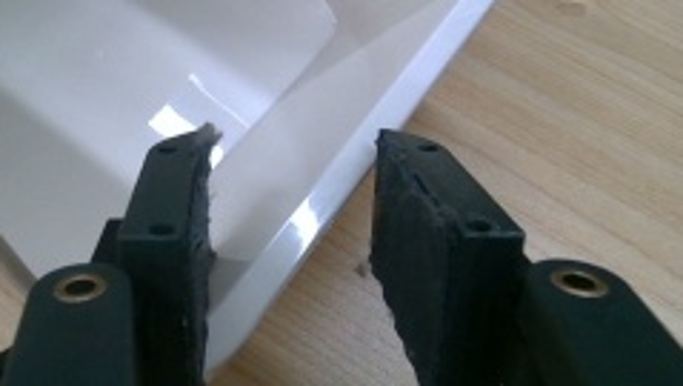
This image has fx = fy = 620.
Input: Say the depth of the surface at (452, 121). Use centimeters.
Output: 19
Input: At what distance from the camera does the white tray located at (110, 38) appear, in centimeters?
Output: 18
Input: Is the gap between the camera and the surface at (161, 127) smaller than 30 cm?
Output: yep
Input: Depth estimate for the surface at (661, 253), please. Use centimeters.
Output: 18
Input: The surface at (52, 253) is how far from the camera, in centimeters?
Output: 15
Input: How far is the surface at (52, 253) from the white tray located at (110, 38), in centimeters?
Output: 7
